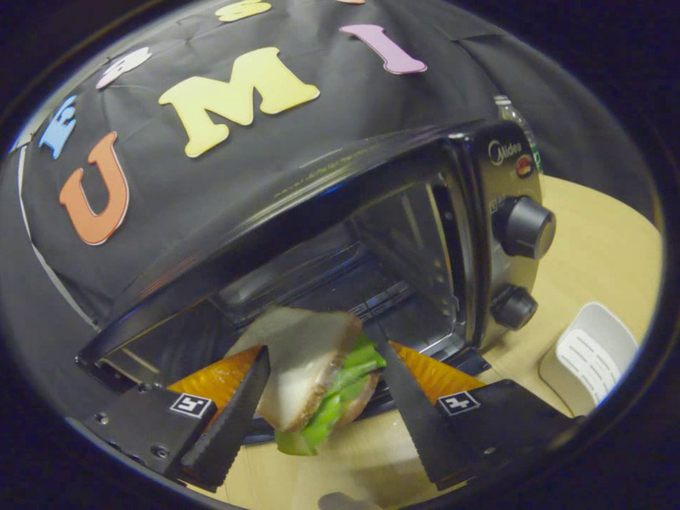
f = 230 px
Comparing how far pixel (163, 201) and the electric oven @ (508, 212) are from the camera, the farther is pixel (163, 201).
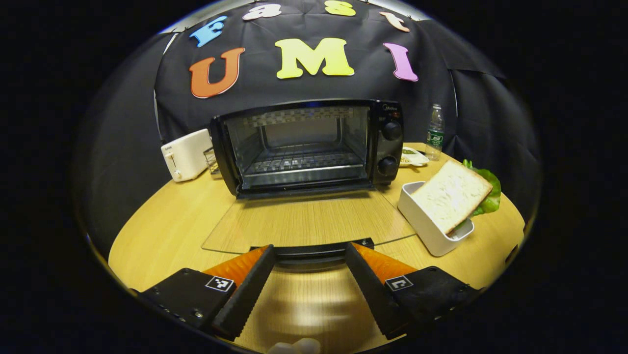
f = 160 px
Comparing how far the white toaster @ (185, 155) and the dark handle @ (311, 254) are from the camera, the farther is the white toaster.
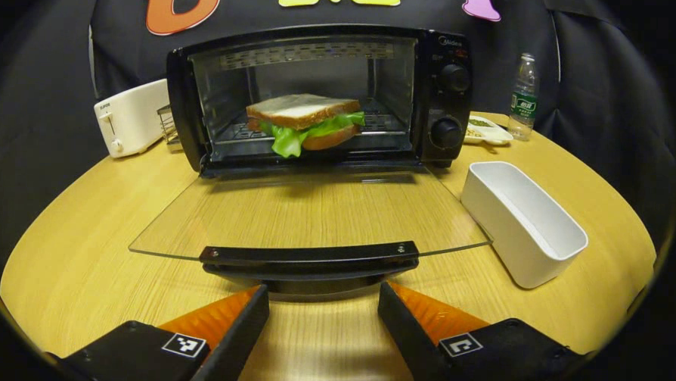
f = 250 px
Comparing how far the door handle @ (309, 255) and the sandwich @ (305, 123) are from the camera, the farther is the sandwich.
